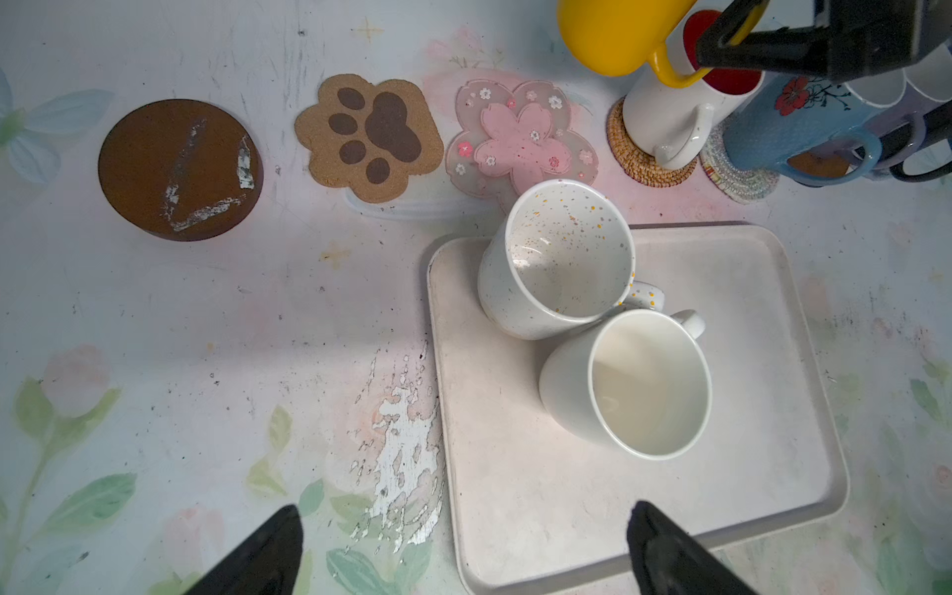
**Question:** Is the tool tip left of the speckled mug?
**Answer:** yes

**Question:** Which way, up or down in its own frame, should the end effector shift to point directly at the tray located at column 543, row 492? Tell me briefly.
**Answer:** You'd move down.

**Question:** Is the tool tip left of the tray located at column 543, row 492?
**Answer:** yes

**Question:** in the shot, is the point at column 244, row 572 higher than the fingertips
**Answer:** No.

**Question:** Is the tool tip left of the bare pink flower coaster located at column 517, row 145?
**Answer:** yes

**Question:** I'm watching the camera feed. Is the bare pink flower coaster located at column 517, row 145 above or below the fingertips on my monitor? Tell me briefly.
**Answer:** The bare pink flower coaster located at column 517, row 145 appears above the fingertips in the camera image.

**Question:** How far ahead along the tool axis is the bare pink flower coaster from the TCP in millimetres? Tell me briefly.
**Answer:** That'd be 300 millimetres.

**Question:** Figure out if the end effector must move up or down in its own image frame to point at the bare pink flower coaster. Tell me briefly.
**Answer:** The answer is up.

